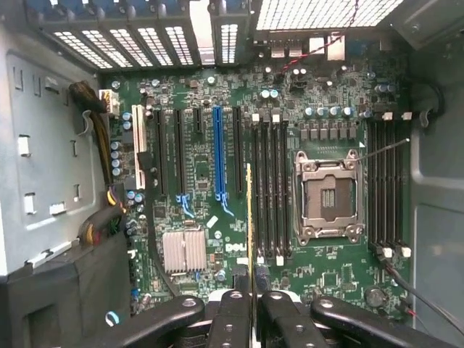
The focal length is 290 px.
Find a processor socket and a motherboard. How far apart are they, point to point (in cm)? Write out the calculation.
Processor socket: pixel (328, 190), depth ~ 30.9 cm
Motherboard: pixel (258, 145), depth ~ 30.4 cm
Difference across the image ~ 9.0 cm
Depth difference = 30.9 - 30.4 = 0.5 cm
Distance = sqrt(difference across the image**2 + depth difference**2) = sqrt(9.0**2 + 0.5**2) = 9.0 cm
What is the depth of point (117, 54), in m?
0.254
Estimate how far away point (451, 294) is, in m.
0.264
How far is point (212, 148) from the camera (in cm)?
30.6
